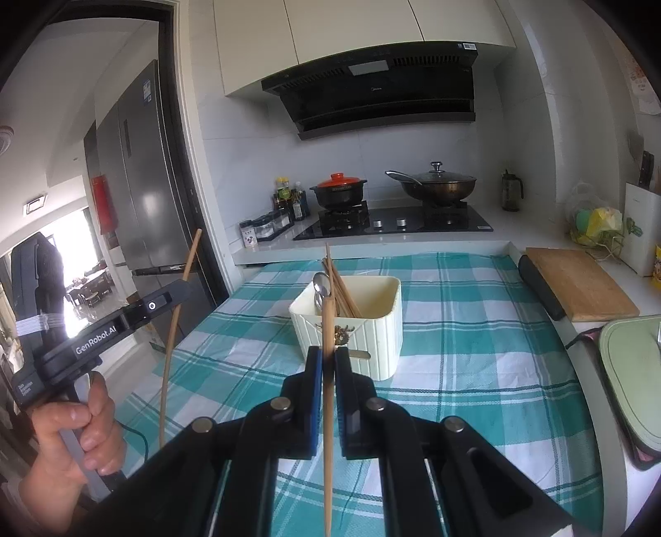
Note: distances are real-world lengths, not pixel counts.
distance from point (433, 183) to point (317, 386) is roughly 34.3 inches
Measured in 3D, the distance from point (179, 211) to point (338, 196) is 26.4 inches.
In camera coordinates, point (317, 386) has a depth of 3.6 inches.
